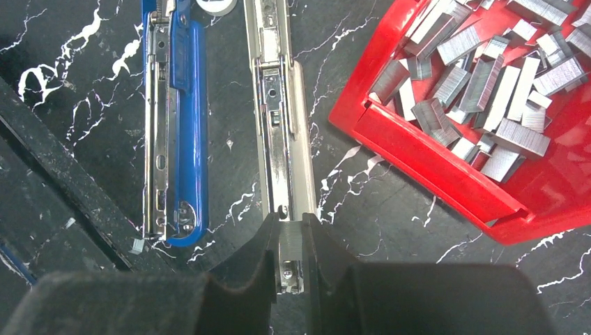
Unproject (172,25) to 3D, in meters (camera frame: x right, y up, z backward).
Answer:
(-0.073, 0.086, -0.178)

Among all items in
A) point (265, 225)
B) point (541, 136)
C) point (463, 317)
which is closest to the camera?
point (463, 317)

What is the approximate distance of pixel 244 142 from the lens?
207 mm

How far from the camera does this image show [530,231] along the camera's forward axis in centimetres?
14.5

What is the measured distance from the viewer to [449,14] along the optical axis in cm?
16.8

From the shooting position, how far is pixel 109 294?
0.04 meters

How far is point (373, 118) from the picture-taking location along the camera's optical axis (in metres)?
0.15

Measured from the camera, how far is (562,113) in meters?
0.17

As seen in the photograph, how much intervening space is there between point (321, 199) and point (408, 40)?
0.11 m

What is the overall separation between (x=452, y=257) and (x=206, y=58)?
8.30 inches

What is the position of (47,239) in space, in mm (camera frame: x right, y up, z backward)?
(-197, -55, -237)

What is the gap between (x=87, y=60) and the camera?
216 millimetres

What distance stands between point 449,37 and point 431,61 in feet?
0.05

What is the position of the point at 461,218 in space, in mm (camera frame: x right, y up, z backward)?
(107, -31, -193)

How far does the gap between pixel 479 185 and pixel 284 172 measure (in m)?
0.10

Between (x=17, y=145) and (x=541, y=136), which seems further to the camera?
(x=17, y=145)

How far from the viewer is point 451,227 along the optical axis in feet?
0.64

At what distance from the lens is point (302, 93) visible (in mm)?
188

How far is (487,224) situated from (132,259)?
0.24 metres

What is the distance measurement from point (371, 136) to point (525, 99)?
9.2 centimetres

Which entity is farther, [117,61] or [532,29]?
[117,61]

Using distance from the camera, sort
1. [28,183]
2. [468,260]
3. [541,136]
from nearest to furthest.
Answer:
[541,136]
[468,260]
[28,183]
